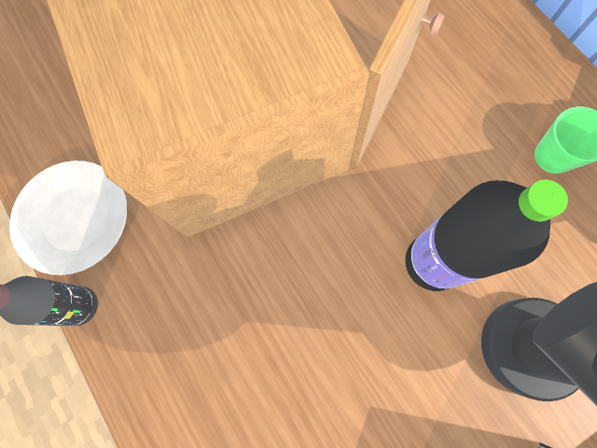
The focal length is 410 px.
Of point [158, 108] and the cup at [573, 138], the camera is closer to point [158, 108].
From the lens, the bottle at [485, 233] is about 37.3 centimetres away.
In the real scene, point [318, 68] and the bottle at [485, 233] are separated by 22.9 centimetres, point to point.
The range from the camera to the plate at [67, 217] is 65.6 centimetres.
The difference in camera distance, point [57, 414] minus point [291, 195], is 58.2 centimetres.
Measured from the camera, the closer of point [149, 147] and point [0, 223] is point [149, 147].
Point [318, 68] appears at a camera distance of 41.9 centimetres.
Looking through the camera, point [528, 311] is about 56.7 centimetres away.
